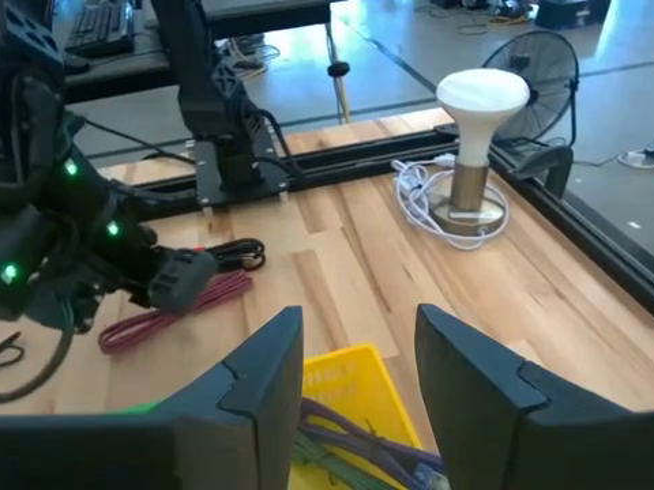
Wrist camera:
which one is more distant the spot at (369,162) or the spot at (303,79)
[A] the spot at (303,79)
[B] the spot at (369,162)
A
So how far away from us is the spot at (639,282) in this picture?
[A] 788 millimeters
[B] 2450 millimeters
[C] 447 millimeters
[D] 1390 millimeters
C
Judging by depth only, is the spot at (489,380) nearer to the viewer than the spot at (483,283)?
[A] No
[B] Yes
B
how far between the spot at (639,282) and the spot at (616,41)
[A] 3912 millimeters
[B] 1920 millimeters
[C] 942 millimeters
A
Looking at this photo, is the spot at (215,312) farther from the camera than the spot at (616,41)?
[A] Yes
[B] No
B
